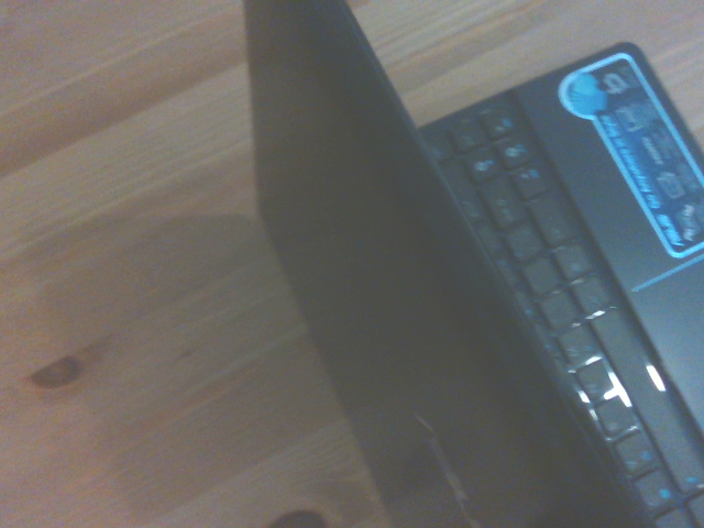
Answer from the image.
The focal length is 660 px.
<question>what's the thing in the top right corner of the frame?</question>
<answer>It's a blue sticker with some print and small pictures on it, stuck on the dark palm rest.</answer>
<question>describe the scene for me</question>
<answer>A dark laptop sits open on a light wooden surface, seen at an angle from behind its lid. Part of the keyboard and palm rest show on the right, and a shadow falls on the wood to the left. The image is a bit blurry and hazy.</answer>
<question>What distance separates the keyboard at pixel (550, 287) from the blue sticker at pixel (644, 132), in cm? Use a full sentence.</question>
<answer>A string stretched from the keyboard at pixel (550, 287) to the blue sticker at pixel (644, 132) would measure 9.9 cm.</answer>
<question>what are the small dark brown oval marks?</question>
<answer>knots in the wood</answer>
